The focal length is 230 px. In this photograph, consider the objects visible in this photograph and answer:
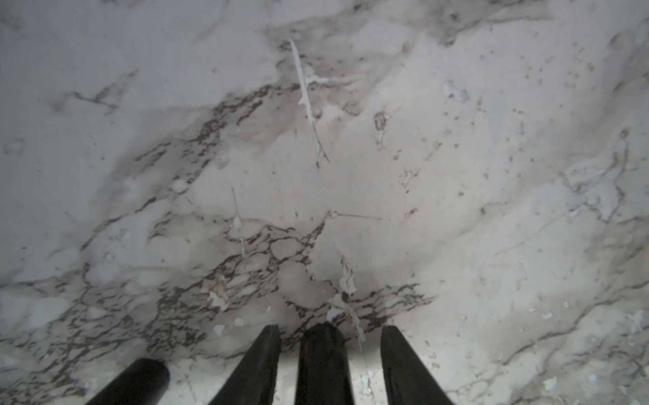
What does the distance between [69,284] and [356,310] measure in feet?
0.38

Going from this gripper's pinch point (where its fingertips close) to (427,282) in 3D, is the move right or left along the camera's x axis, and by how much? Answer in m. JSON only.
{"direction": "right", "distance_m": 0.043}

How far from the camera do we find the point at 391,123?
0.09 meters

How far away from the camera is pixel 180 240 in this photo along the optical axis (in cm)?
9.2

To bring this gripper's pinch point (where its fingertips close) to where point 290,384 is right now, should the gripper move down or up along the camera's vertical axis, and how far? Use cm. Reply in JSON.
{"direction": "down", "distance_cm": 2.2}

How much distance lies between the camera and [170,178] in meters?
0.09

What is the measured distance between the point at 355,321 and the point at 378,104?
85 mm

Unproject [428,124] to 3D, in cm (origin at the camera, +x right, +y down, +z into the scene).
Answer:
(4.1, -3.1, 9.3)

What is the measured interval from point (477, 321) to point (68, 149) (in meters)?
0.18

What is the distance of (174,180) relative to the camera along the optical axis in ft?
0.29

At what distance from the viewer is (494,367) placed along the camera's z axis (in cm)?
10.3

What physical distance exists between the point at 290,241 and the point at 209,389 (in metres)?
0.07

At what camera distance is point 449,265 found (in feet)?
0.32

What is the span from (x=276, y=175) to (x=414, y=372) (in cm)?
7.8

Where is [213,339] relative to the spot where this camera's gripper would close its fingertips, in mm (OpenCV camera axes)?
(-48, 2, 1)

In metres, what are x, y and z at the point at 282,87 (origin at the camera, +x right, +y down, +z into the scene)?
(-0.018, -0.044, 0.089)

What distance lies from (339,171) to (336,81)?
33 mm

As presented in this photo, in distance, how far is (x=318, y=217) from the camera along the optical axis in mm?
94

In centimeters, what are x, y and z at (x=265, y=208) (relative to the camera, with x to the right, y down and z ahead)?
(-2.5, 0.1, 9.3)

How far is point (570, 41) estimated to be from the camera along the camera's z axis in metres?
0.09

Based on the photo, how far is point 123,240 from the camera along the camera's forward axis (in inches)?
3.58

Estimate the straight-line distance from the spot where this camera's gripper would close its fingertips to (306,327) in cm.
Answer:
1.0
